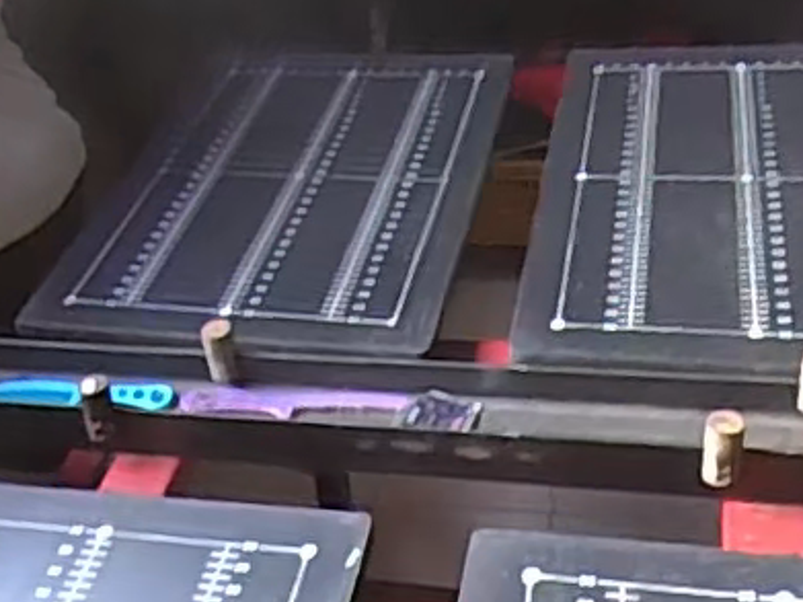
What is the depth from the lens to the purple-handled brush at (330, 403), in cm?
94.6
